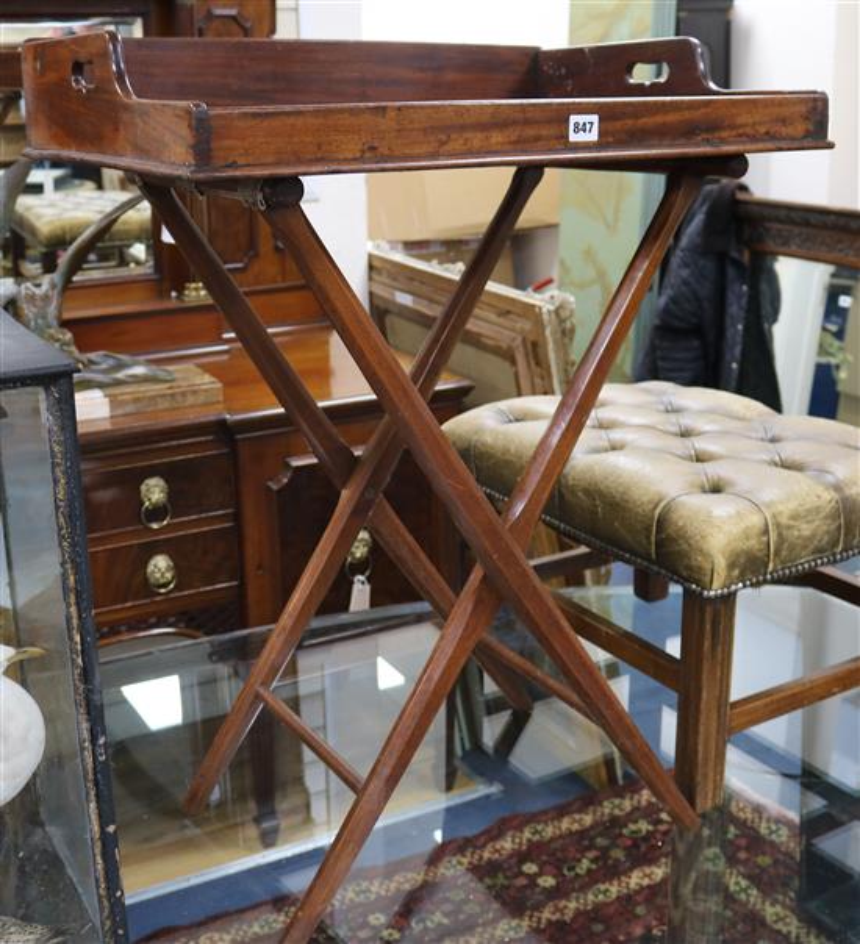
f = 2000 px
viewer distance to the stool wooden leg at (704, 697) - 224 centimeters
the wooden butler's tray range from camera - 187 centimeters
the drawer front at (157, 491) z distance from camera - 298 centimeters
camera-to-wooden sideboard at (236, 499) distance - 306 centimeters
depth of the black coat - 385 centimeters
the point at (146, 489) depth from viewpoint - 297 centimeters
